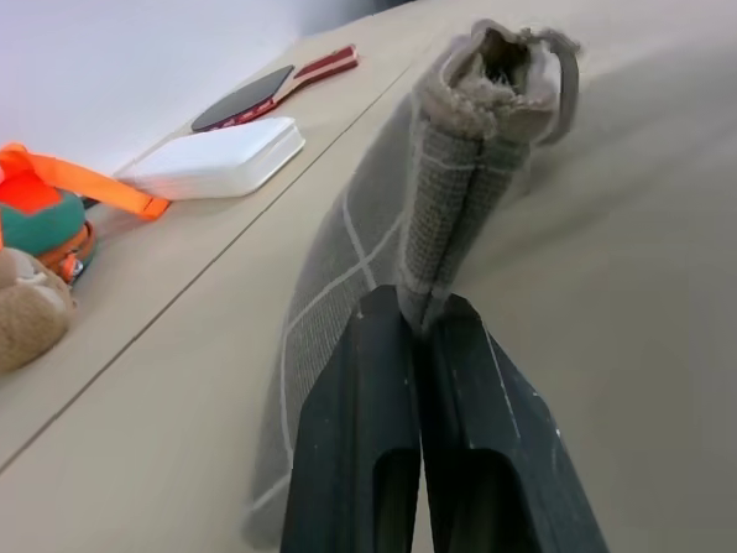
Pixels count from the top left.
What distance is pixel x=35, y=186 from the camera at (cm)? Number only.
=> 43.5
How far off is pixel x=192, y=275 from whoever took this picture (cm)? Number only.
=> 30.9
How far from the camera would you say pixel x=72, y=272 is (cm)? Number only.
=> 36.2
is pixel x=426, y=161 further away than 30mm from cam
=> Yes
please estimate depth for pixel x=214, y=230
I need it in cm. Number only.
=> 35.1
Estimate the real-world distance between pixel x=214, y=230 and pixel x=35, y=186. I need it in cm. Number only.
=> 21.3
